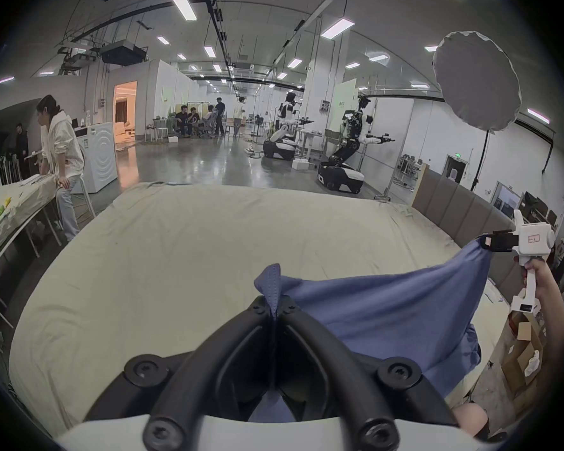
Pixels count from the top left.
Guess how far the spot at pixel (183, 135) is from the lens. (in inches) I'd estimate 208.9 inches.
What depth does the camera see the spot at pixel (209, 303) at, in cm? The camera is 34.5 centimetres from the spot at pixel (209, 303).
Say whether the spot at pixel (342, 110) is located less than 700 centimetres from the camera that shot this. Yes
